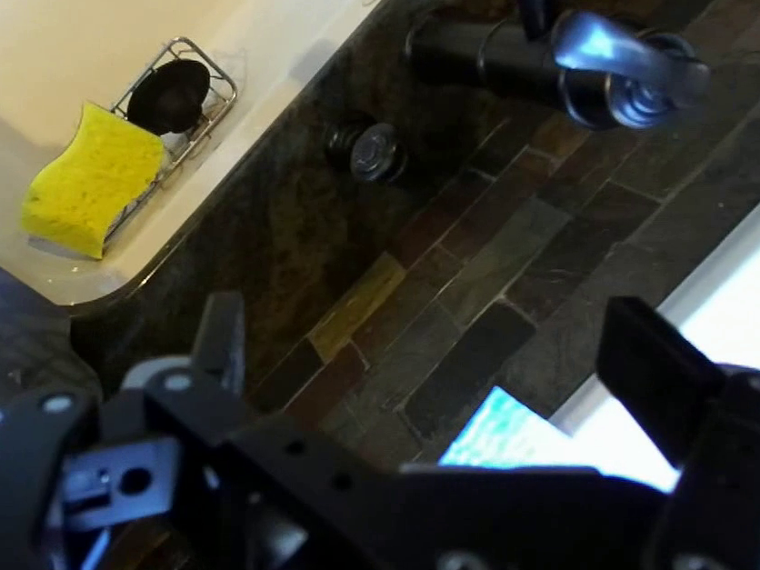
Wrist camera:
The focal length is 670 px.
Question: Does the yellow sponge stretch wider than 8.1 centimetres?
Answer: No.

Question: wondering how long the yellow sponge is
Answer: 11.5 centimetres.

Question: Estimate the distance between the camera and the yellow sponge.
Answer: 53.9 centimetres.

